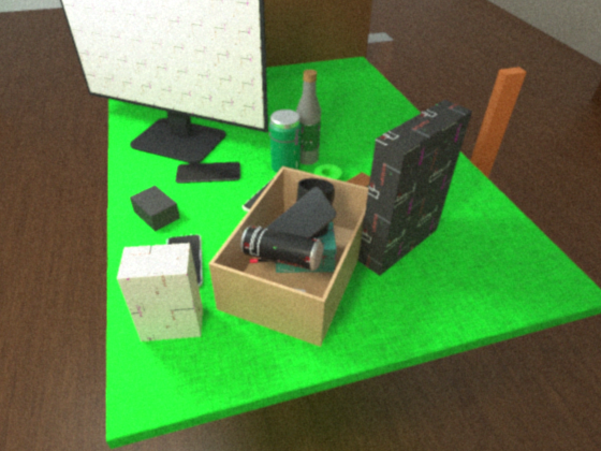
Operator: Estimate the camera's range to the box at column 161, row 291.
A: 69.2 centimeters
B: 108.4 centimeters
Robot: A
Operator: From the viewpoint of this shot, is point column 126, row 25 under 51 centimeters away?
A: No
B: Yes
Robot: A
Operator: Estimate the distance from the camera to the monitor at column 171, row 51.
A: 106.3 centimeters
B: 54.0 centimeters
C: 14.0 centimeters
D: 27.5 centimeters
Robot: A
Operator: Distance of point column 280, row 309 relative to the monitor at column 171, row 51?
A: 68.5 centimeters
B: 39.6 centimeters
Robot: A
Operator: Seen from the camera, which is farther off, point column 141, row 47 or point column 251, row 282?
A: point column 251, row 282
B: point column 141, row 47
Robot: B
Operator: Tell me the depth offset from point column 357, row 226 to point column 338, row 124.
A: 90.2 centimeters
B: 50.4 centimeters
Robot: B
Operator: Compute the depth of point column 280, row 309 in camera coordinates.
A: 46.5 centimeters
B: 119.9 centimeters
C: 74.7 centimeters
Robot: C
